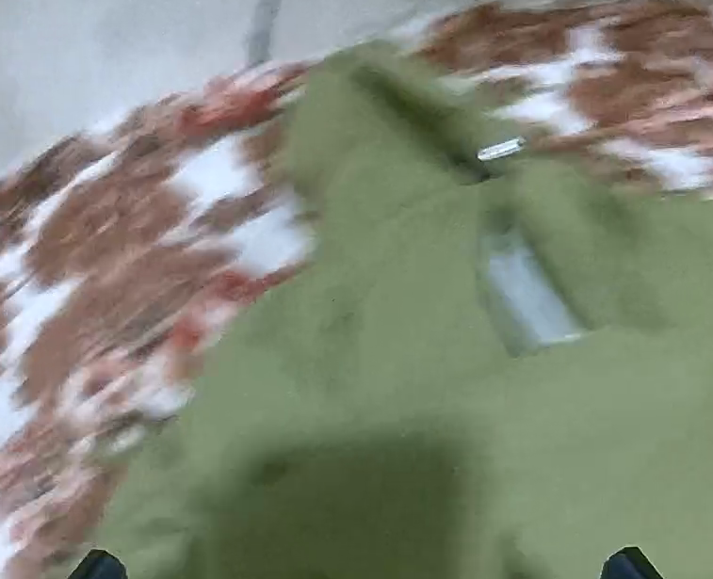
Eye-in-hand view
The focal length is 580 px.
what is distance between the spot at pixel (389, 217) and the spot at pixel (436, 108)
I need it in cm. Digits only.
12.2
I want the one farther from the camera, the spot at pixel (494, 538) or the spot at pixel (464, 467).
spot at pixel (464, 467)
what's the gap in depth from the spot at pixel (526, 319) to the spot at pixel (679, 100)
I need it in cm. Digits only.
24.6
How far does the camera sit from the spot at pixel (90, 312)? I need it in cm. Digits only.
44.5
